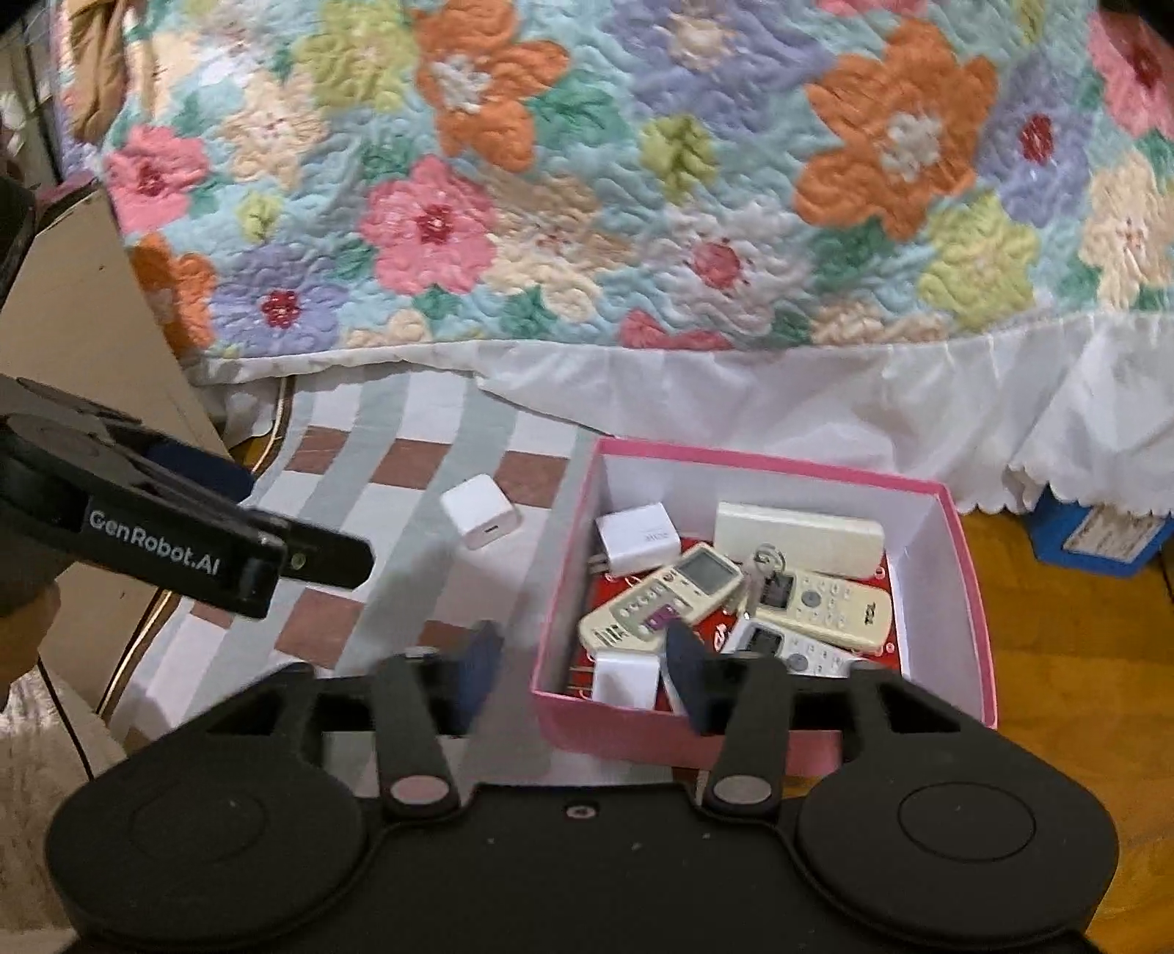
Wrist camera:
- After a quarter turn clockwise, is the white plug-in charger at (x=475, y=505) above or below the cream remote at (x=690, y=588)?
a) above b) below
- a) above
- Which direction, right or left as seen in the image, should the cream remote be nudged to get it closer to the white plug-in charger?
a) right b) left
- b) left
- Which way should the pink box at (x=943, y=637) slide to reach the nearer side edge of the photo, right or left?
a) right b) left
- a) right
